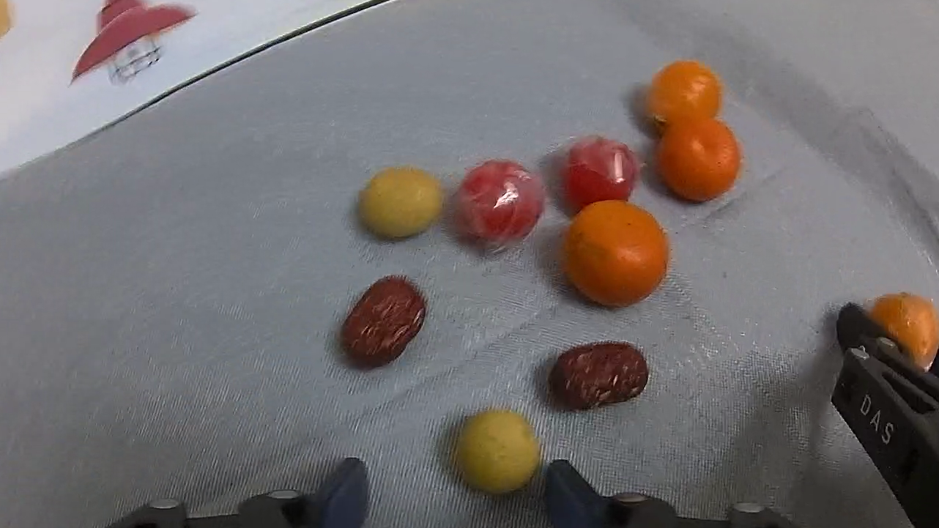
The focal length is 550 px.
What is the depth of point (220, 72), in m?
0.23
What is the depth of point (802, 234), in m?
0.20
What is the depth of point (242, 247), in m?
0.19
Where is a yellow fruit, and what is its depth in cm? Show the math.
Location: (496, 452)
Opposite edges: (451, 456), (540, 446)
Apparent size = √((540 − 451)² + (456 − 446)²) = 90 px
Actual size ≈ 2.6 cm
Depth = focal length × actual size / apparent size = 550 × 2.6 / 90 = 15.9 cm
